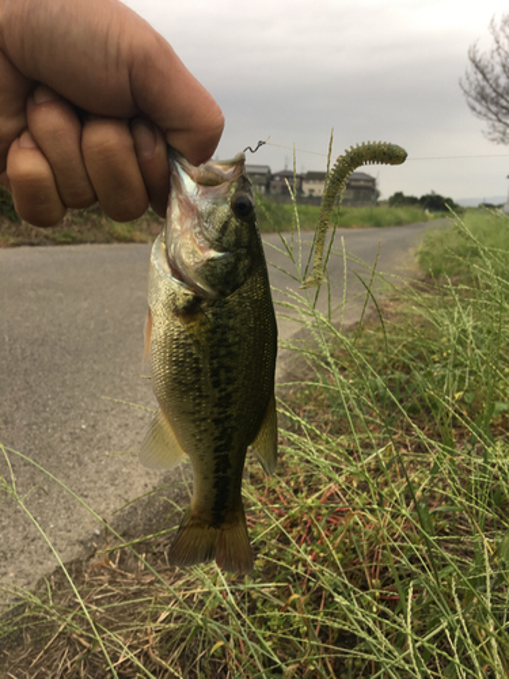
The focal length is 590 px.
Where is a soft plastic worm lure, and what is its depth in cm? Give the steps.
Pixel: (340, 185)
Edges: (303, 287), (375, 141)
Span in the image = √((375 − 303)² + (287 − 141)²) = 163 px
True span ≈ 8.3 cm
Depth = focal length × true span ÷ span in the image = 590 × 8.3 ÷ 163 = 30.0 cm
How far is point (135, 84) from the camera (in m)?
0.296
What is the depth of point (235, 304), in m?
0.292
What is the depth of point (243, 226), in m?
0.306
